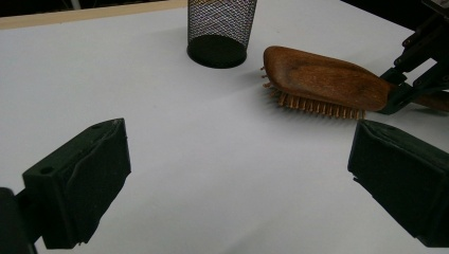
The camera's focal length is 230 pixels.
Can you estimate how long the hairbrush is?
Options: 9 cm | 13 cm | 6 cm | 18 cm
13 cm
Do you know how wide the hairbrush is?
Options: 3 cm | 6 cm
6 cm
